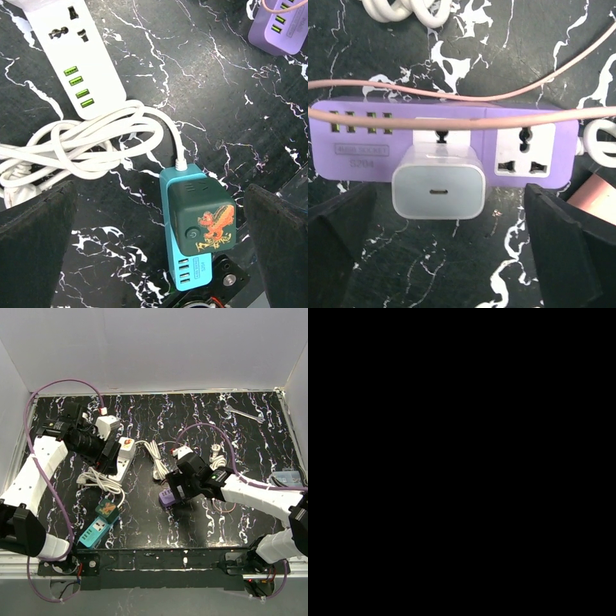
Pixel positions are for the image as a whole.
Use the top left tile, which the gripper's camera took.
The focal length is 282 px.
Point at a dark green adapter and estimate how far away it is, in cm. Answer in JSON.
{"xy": [199, 221], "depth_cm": 25.6}
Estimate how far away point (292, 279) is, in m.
0.094
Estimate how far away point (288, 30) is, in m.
0.287
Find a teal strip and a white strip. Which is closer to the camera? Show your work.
Teal strip: at (179, 263), depth ≈ 34.4 cm
White strip: at (79, 55), depth ≈ 24.5 cm
Compare the depths: 24.5 < 34.4
Closer: white strip
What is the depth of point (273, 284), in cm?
10.9
